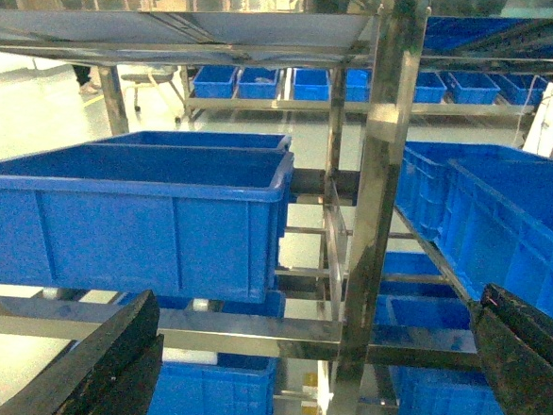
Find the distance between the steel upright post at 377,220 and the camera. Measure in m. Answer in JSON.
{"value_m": 0.396}
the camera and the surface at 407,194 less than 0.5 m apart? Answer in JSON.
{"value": false}
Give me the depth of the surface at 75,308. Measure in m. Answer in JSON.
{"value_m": 0.539}
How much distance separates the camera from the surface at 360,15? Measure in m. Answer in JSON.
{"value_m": 0.323}
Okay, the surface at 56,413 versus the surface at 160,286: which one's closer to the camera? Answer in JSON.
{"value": "surface at 56,413"}
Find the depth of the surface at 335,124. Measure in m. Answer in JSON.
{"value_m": 1.106}
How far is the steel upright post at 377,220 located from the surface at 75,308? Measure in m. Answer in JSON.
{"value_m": 0.434}
